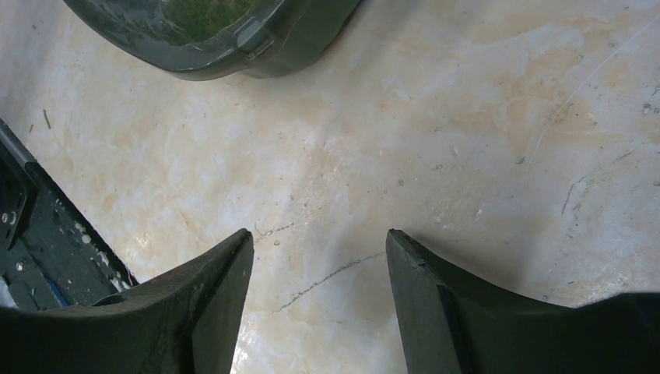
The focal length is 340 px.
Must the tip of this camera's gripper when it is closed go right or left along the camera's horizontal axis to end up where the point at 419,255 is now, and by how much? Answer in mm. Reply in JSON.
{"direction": "right", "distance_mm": 33}

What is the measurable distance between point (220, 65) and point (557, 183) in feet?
0.465

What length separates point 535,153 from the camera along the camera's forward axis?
13.4cm

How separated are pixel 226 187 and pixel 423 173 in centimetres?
12.2

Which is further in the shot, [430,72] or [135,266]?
[135,266]

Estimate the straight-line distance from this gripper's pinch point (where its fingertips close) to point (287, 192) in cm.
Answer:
4.9

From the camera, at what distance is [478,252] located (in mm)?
141

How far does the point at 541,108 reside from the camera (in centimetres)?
13.4

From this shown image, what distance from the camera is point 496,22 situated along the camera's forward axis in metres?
0.144

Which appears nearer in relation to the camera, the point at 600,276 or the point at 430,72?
the point at 600,276

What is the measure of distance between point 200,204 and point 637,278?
0.221 m

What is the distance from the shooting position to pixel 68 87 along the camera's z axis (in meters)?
0.319

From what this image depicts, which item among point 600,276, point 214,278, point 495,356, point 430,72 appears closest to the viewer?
point 495,356

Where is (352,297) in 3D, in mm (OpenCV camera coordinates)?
(11, 53, 166)

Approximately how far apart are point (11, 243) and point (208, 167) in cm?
27.0

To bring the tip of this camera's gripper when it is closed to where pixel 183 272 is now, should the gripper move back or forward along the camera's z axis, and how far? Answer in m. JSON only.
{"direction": "back", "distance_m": 0.053}

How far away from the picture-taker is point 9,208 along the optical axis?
0.335 meters

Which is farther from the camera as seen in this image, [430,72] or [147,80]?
[147,80]

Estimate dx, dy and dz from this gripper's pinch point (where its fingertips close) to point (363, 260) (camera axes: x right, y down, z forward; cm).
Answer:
(2.0, 1.4, 1.5)

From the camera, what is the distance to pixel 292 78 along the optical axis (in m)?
0.194

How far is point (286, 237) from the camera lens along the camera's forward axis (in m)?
0.187

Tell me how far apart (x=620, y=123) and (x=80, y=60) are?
0.403m

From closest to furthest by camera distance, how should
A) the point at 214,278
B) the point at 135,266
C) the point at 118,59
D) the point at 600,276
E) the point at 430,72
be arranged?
1. the point at 214,278
2. the point at 600,276
3. the point at 430,72
4. the point at 135,266
5. the point at 118,59

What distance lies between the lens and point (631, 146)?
0.119 metres

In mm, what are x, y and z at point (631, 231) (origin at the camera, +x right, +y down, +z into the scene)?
(107, 15, 118)

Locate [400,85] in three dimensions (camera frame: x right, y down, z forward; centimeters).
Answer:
(3.4, -5.0, 16.3)

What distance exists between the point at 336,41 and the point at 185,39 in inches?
3.05
